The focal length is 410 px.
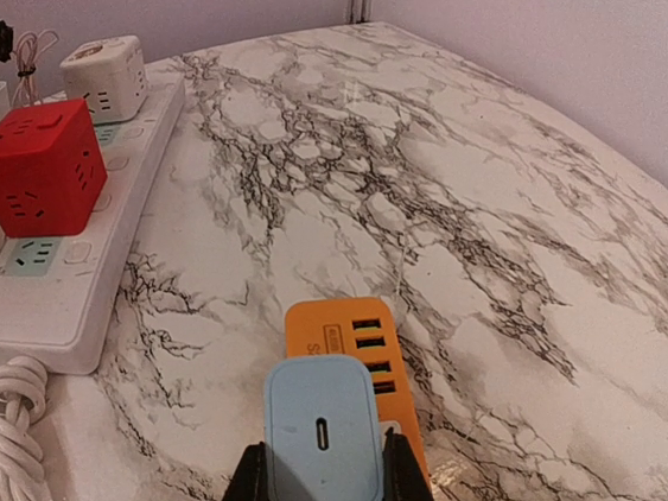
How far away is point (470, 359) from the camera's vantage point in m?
0.206

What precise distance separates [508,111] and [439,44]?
0.228 metres

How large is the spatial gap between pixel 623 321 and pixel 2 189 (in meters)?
0.391

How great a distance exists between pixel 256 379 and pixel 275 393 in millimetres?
99

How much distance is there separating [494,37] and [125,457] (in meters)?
0.611

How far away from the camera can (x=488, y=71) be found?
19.89 inches

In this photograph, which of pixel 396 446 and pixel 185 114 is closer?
pixel 396 446

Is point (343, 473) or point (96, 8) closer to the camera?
point (343, 473)

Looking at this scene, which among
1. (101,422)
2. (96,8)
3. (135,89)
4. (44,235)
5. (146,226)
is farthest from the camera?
(96,8)

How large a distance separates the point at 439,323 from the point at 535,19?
1.464 ft

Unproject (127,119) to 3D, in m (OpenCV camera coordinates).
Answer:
(-0.164, -0.106, 0.287)

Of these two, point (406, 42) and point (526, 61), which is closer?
point (526, 61)

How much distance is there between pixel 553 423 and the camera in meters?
0.181

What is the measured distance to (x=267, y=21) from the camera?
59.9cm

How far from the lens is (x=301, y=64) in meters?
0.457

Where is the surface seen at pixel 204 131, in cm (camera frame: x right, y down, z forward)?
(-11.3, -10.6, 33.9)

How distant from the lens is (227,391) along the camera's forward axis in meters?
0.184

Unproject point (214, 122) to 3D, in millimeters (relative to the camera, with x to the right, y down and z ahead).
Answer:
(-108, -116, 349)

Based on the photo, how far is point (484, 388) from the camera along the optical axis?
7.65 inches

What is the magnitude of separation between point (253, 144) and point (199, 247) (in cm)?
12.0

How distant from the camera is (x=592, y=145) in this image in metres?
0.397

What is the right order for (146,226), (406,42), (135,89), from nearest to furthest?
(146,226), (135,89), (406,42)

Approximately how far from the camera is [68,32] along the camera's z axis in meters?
0.416
